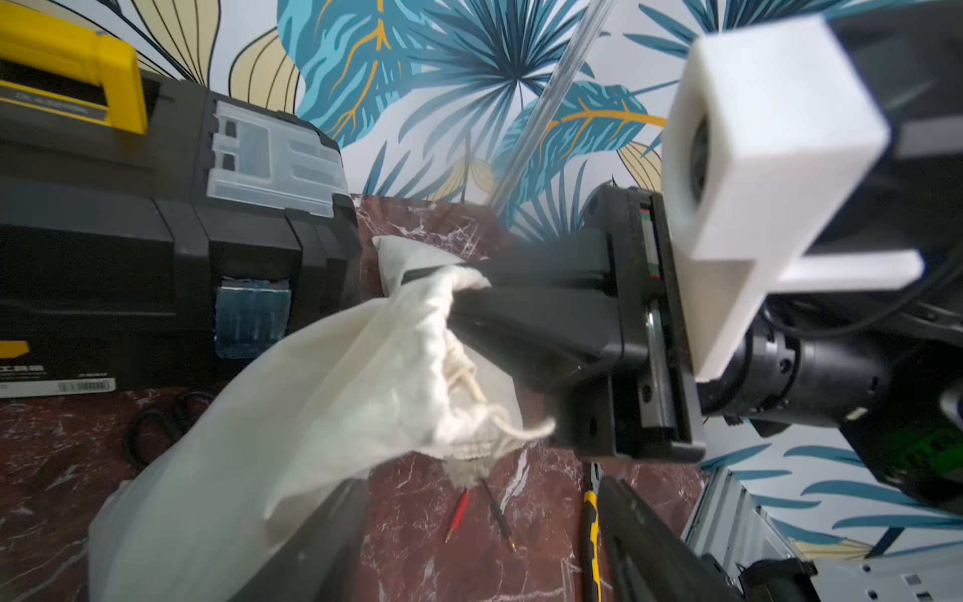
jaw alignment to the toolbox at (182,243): left 18 cm, up 2 cm
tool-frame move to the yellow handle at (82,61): left 23 cm, up 11 cm, forward 17 cm
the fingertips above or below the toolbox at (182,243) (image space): below
